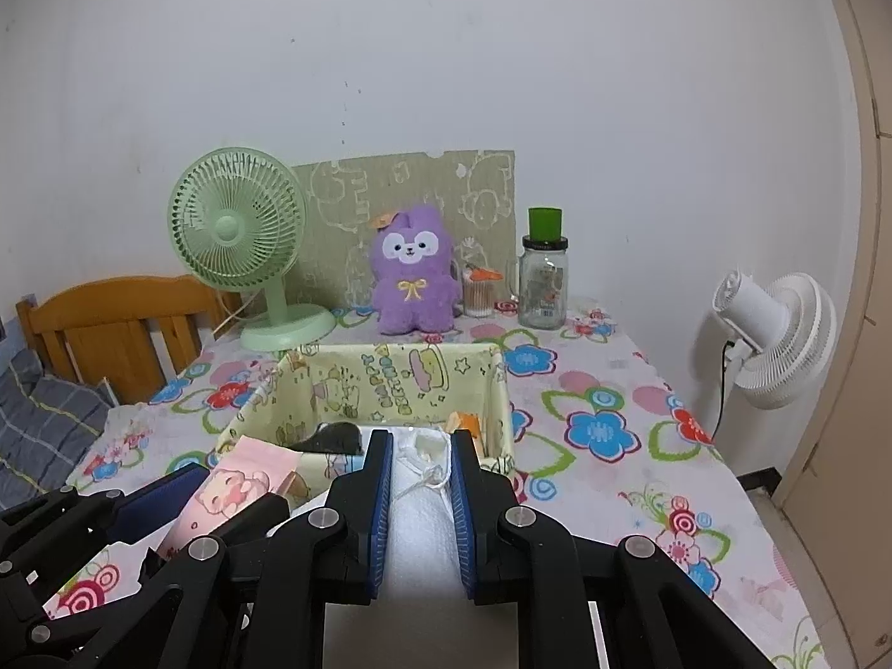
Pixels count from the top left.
**Question:** To have a horizontal scan of the image reach the green fan before the purple plush toy, should it begin at the right or left edge?
**Answer:** Left.

**Question:** To help a person at the camera spot the green fan, should I tell them it's right or left of the purple plush toy?
**Answer:** Left.

